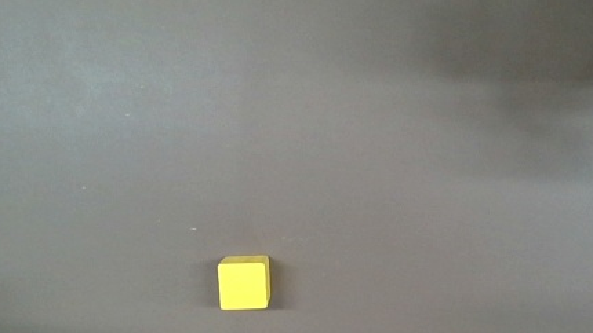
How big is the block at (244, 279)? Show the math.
True size ≈ 5.4 cm
Endpoints: (244, 256), (244, 308)
Size in pixels = 308 − 256 = 52 px
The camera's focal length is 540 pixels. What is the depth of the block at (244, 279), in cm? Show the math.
Depth = focal length × true size ÷ size in pixels = 540 × 5.4 ÷ 52 = 56.1 cm
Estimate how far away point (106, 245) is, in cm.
60.7
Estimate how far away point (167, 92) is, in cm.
58.2
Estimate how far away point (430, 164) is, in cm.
58.5
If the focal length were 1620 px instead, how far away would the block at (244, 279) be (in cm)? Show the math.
Depth = focal length × true size ÷ size in pixels = 1620 × 5.4 ÷ 52 = 168.2 cm
